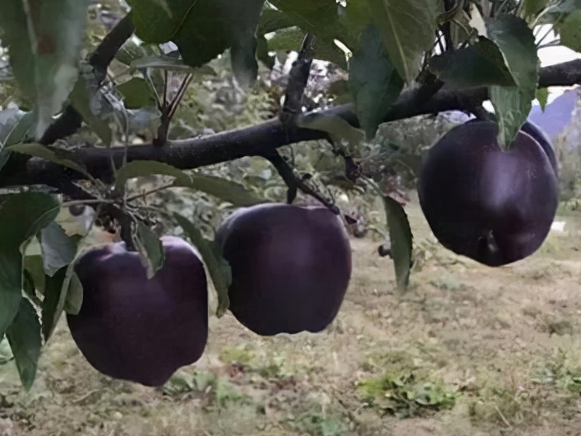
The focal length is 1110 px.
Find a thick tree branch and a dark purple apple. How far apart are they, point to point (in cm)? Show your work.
Thick tree branch: pixel (276, 133), depth ≈ 62.5 cm
Dark purple apple: pixel (141, 311), depth ≈ 66.0 cm
Offset in the image plane ≈ 13.1 cm
Depth offset = 66.0 - 62.5 = 3.5 cm
Straight-line distance = √(offset in the image plane² + depth offset²) = √(13.1² + 3.5²) = 13.6 cm
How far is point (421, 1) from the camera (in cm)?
46.6
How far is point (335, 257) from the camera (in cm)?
70.7
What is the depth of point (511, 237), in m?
0.637
